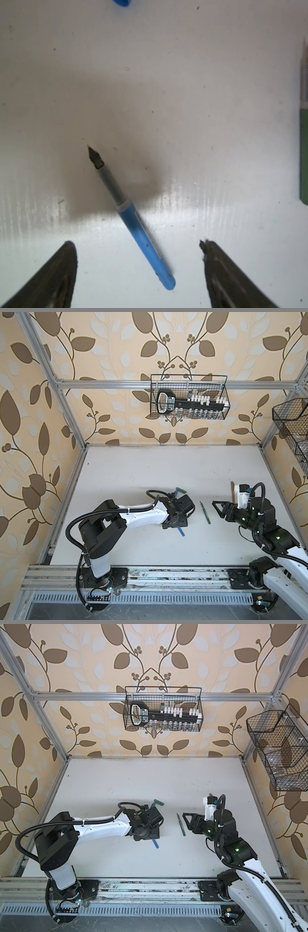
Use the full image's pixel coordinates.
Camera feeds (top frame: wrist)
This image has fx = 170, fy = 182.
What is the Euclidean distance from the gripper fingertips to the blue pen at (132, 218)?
About 2.8 cm.

